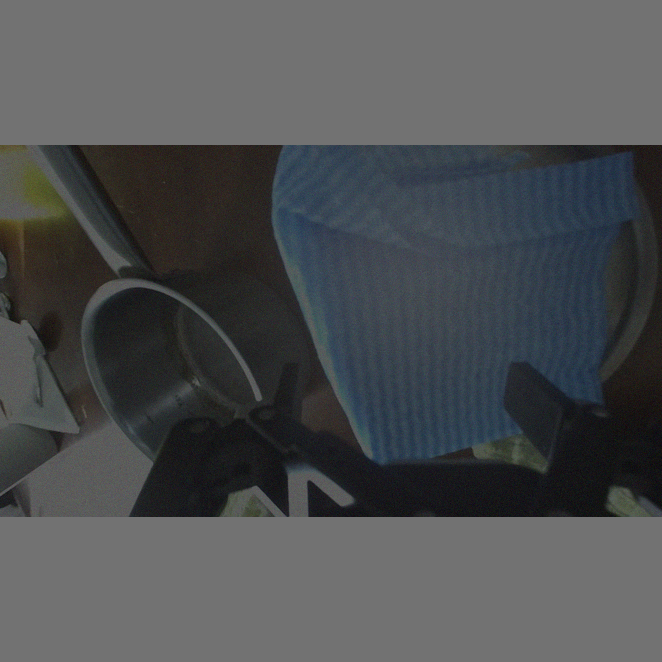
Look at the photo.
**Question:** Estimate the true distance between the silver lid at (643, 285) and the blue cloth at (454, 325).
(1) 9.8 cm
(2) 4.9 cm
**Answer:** 1

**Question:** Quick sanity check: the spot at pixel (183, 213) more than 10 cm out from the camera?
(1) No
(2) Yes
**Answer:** 2

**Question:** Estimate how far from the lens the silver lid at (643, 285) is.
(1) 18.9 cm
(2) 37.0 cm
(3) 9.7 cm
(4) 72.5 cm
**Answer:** 1

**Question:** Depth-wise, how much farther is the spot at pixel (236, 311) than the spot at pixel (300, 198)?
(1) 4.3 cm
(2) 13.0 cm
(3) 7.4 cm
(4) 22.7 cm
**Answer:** 3

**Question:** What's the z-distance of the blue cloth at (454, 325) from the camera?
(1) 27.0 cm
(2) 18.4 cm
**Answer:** 2

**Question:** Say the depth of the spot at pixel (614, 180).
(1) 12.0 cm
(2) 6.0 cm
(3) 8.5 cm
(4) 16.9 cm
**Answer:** 4

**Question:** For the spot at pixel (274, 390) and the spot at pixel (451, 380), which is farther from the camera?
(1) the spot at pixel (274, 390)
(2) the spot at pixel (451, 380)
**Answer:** 1

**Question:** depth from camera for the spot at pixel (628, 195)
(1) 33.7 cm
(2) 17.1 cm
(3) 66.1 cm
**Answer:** 2

